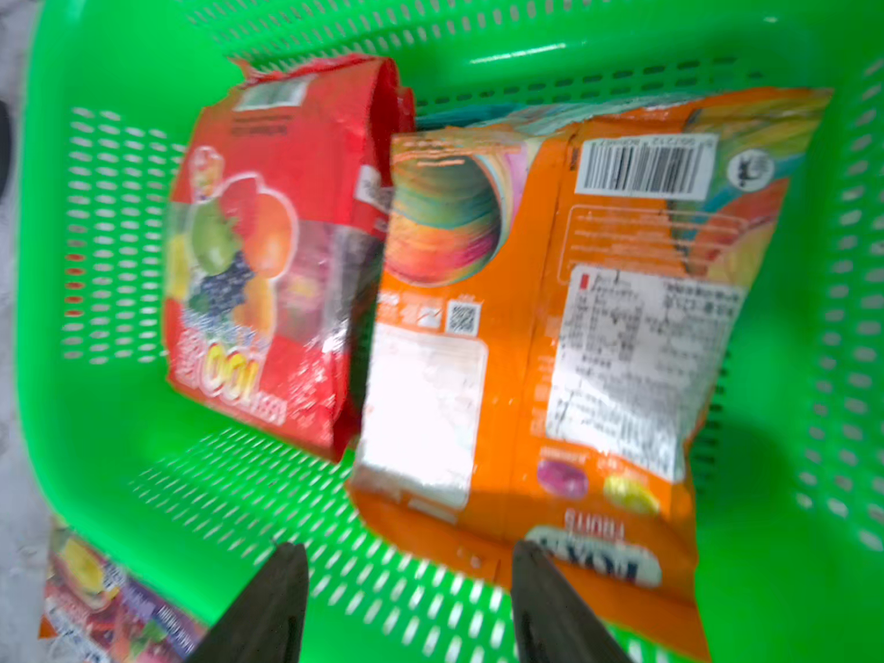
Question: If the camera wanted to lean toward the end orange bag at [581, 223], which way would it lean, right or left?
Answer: Right.

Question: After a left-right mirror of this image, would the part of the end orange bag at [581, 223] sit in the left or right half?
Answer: Left.

